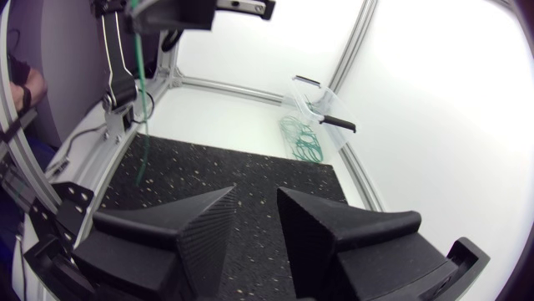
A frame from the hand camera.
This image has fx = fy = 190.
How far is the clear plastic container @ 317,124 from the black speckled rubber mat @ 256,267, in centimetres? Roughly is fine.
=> 35 cm.
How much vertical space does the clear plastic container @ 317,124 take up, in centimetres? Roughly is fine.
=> 18 cm.
